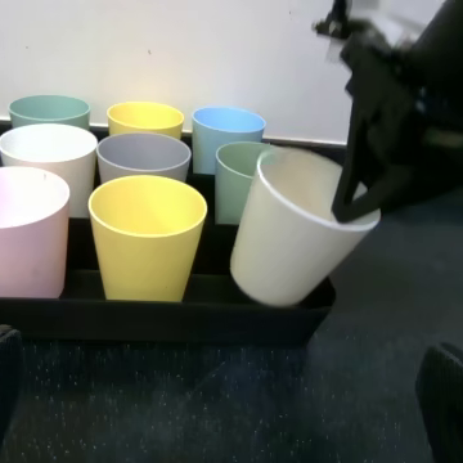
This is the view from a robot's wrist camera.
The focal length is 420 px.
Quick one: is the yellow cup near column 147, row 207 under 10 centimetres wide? yes
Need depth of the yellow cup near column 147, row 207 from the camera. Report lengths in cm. 31.0 centimetres
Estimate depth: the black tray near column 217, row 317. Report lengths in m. 0.272 metres
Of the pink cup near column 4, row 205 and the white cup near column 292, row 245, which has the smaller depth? the white cup
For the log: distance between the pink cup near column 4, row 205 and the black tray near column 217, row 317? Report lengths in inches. 6.7 inches
